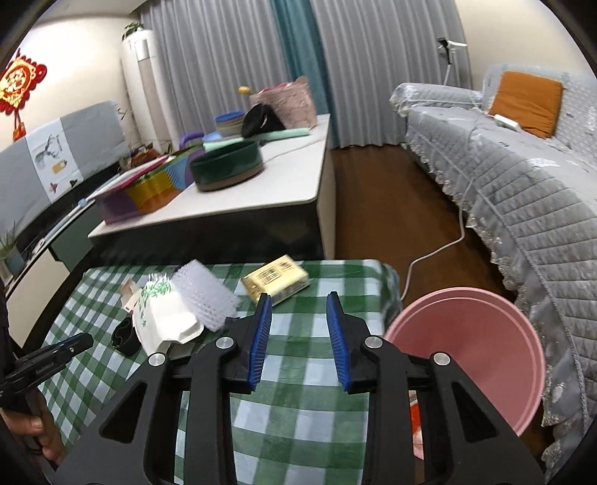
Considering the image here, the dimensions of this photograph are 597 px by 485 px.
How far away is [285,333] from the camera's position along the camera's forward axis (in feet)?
0.803

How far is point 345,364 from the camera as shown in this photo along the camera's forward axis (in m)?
0.071

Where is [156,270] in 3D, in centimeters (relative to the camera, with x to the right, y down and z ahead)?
(-27.9, 5.1, 39.0)

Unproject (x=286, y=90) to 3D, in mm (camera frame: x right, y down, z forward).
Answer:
(-42, -531, 659)

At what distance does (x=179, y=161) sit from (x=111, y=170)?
146.5cm

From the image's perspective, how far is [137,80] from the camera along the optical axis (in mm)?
1209

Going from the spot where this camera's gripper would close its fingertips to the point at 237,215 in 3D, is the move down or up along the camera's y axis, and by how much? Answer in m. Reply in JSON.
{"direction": "up", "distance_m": 0.077}

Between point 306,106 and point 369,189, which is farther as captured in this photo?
point 369,189

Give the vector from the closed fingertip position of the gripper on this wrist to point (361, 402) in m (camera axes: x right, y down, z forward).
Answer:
(0.056, 0.105, 0.035)

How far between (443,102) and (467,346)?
5.091 ft

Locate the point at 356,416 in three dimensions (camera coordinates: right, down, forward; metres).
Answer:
(0.051, 0.150, 0.154)

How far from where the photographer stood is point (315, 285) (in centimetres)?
29.5

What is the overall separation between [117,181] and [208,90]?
1.875 m

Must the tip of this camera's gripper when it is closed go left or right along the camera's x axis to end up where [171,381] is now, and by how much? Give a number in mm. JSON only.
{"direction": "left", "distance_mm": 41}

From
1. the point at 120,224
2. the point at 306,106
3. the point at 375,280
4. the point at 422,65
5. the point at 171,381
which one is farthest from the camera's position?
the point at 422,65

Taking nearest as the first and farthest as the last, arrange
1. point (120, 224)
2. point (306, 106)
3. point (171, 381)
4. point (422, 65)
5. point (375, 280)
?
point (171, 381), point (375, 280), point (120, 224), point (306, 106), point (422, 65)

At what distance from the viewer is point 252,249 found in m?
0.341

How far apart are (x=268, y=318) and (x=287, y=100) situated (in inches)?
30.95

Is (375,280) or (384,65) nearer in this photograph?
(375,280)

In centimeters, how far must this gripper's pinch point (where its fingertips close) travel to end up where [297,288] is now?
15.8

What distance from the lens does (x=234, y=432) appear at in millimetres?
156

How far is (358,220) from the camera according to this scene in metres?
0.980

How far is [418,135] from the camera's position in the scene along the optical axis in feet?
3.599

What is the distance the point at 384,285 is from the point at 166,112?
86.67 inches

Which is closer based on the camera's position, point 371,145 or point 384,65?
point 384,65

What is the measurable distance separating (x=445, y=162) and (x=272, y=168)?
2.720ft

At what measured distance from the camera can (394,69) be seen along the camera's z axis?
1.410 metres
